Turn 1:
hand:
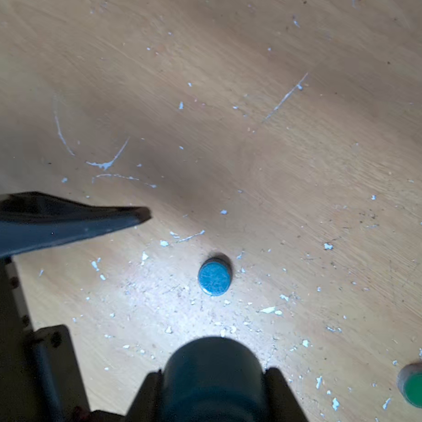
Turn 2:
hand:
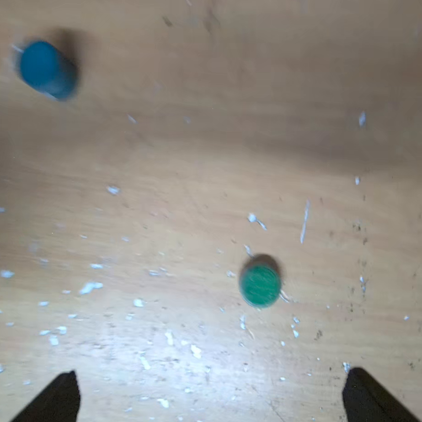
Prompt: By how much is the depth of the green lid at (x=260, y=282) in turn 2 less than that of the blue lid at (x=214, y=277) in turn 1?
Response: 64 mm

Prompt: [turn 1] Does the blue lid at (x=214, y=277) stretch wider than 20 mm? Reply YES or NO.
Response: YES

